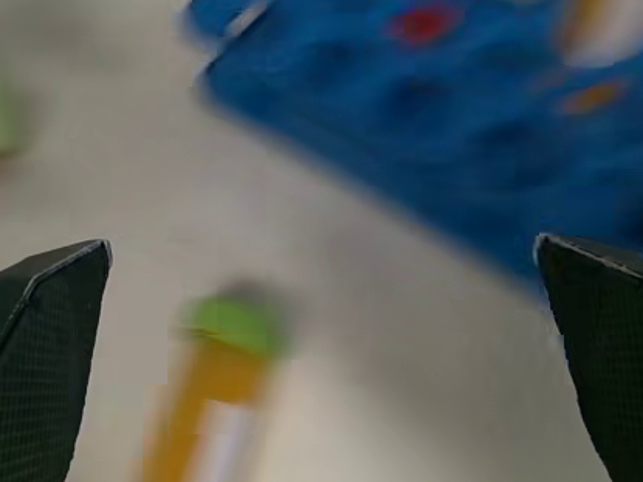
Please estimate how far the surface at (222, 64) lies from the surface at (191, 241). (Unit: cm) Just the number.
8.4
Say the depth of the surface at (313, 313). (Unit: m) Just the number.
0.220
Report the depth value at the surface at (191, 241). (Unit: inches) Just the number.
9.2
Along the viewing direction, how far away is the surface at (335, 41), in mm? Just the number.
233
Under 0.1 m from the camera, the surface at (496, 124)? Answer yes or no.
no
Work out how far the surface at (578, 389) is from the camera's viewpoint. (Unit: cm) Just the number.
9.5
